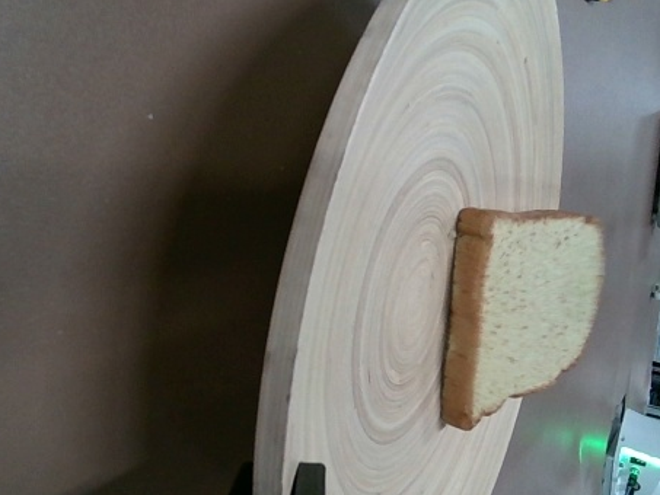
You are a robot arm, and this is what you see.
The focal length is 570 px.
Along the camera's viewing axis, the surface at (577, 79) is 54 centimeters out.
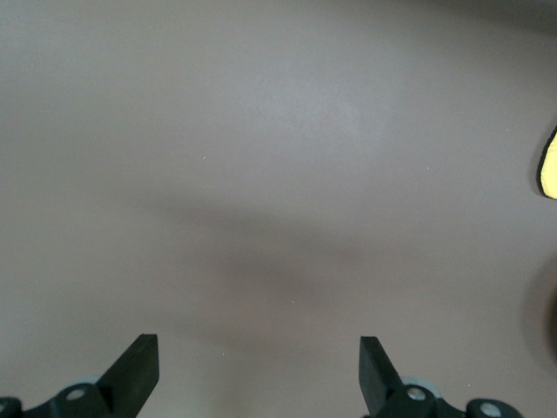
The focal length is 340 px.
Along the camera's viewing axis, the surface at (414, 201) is 57 centimeters out.
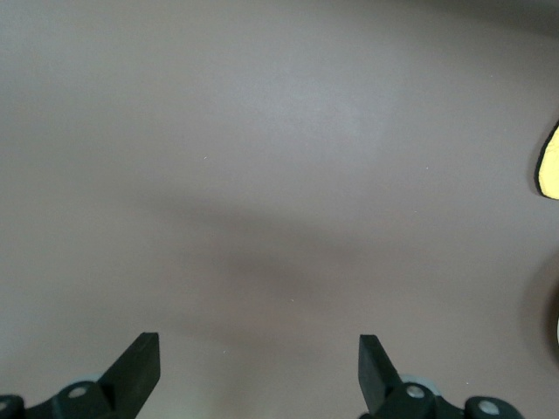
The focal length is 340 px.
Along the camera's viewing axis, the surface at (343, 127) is 55 centimeters out.
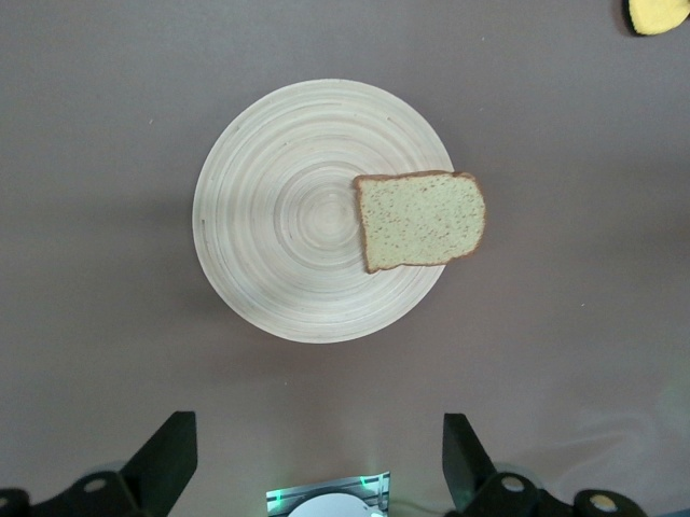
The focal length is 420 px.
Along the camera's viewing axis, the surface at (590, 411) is 72 centimeters out.
